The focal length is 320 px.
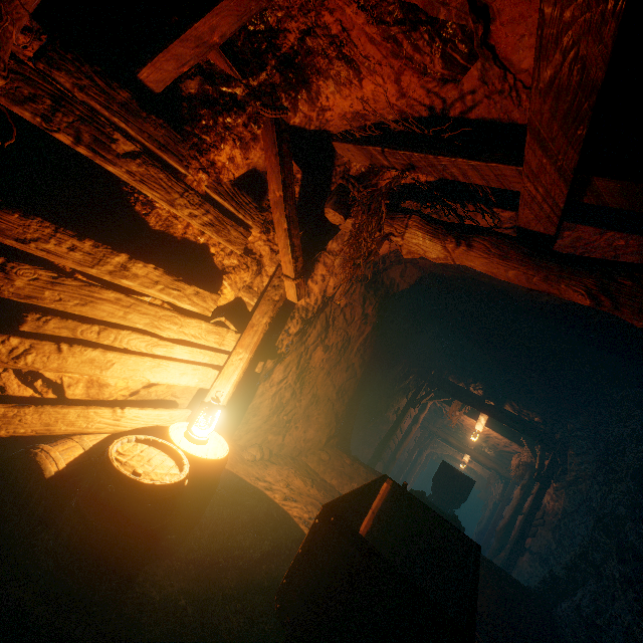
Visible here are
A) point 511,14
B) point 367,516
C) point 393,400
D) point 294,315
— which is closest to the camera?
point 511,14

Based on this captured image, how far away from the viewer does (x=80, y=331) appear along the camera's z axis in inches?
95.8

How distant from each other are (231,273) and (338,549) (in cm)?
256

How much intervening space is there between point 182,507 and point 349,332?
419 cm

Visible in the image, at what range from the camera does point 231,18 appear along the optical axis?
6.12ft

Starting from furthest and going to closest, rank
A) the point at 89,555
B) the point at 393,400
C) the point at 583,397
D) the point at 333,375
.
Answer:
the point at 393,400 > the point at 583,397 > the point at 333,375 > the point at 89,555

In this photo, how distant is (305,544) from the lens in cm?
216

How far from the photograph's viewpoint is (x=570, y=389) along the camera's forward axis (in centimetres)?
804

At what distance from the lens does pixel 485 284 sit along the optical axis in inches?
224

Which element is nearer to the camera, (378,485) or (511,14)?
(511,14)

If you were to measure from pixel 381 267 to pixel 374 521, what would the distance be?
4.10 meters

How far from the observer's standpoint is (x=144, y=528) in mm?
2205

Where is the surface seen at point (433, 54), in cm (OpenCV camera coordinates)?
(68, -161, 195)

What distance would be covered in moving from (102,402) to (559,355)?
8.36m

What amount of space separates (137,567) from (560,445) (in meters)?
10.6

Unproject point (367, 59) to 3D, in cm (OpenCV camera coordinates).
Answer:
(29, -167, 205)

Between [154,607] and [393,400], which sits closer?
[154,607]

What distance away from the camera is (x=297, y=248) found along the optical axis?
3250 millimetres

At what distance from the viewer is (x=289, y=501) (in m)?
4.65

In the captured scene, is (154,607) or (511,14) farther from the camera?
(154,607)

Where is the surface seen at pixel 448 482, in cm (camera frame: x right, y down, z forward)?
(379, 481, 959)

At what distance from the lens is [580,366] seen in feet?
23.4

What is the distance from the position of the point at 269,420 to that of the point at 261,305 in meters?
2.97
